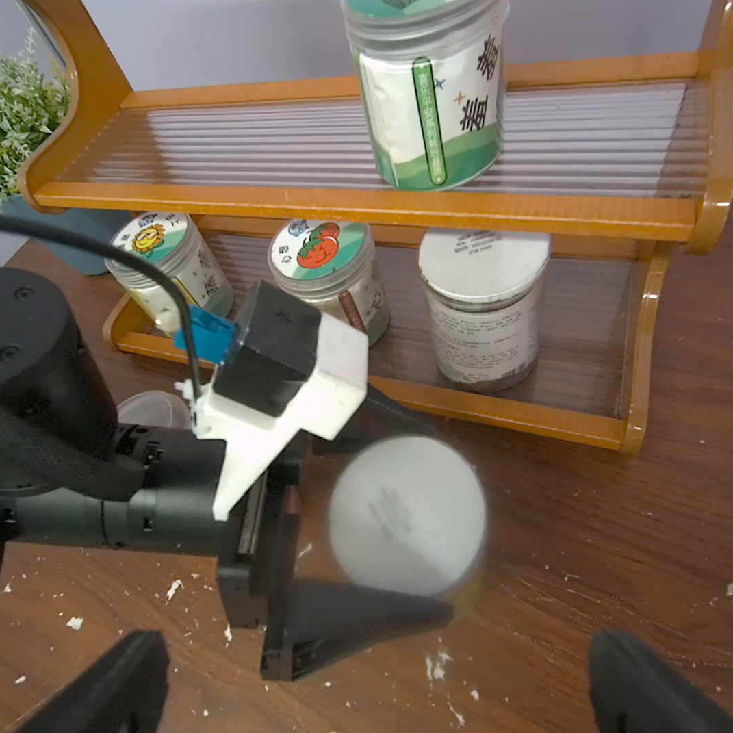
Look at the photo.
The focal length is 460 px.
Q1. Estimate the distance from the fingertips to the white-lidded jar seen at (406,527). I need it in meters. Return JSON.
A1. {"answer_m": 0.15}

